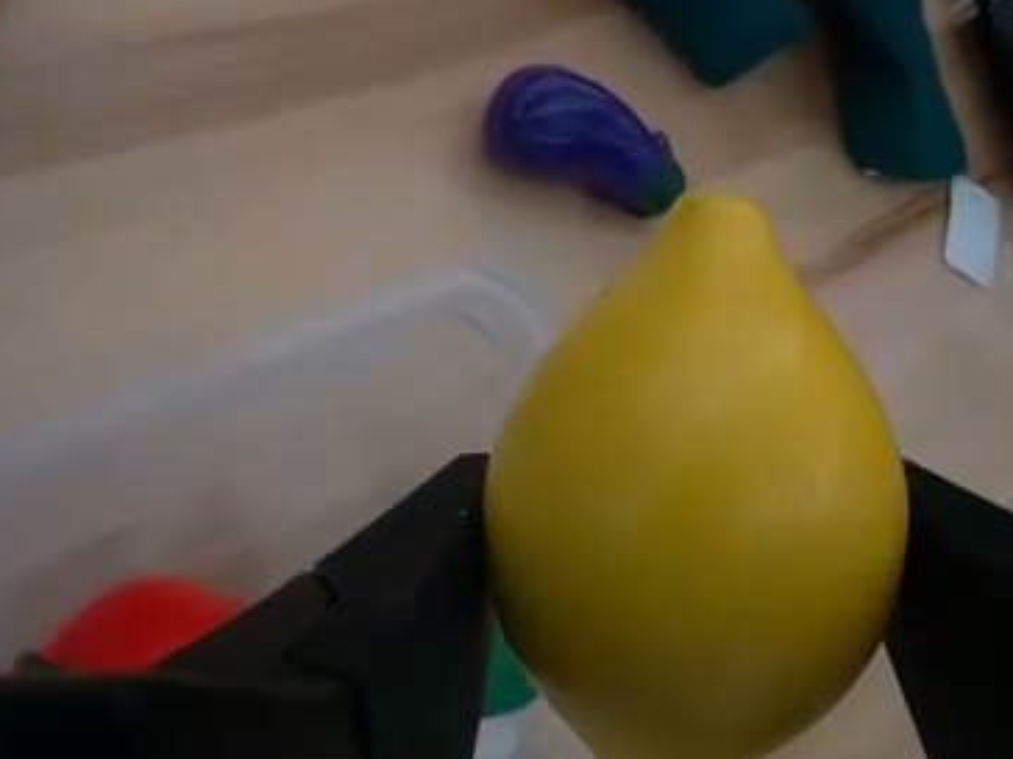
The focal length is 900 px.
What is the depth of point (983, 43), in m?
0.455
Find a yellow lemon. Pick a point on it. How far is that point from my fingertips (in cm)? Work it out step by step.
Where the fingertips would meet: at (681, 508), depth ≈ 11.0 cm
Yellow lemon: at (694, 504), depth ≈ 7.8 cm
Ahead = object depth - fingertip depth = 7.8 - 11.0 = -3.2 cm
Right of the fingertips ≈ -0.2 cm
Down from the fingertips ≈ -0.6 cm
Straight-line distance = √(ahead² + right² + down²) = √((-3.2)² + (-0.2)² + (-0.6)²) = 3.3 cm
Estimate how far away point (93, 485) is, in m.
0.219
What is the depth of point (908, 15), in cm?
35.4
